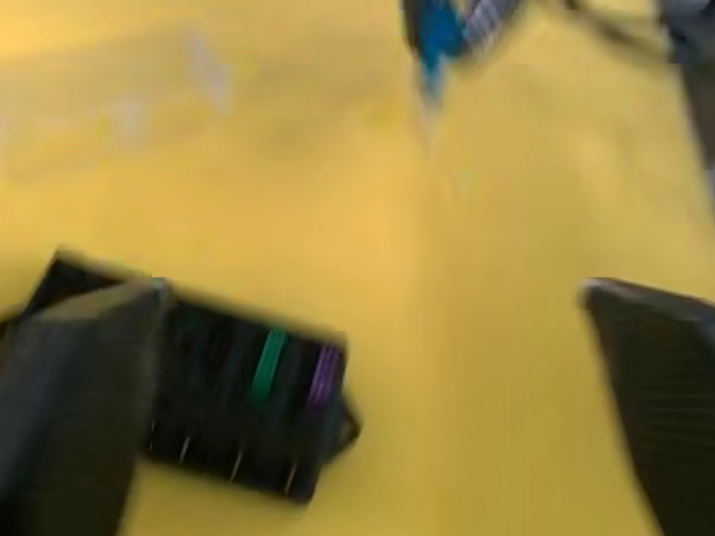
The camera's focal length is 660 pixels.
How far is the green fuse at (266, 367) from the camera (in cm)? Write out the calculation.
Real size ≈ 2.3 cm
Edge pixels: (256, 400), (280, 327)
Size in pixels = √((280 − 256)² + (400 − 327)²) = 77 px
Depth = focal length × real size ÷ size in pixels = 660 × 2.3 ÷ 77 = 19.7 cm
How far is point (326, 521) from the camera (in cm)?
18.9
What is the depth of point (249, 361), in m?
0.19
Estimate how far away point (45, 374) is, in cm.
6.7
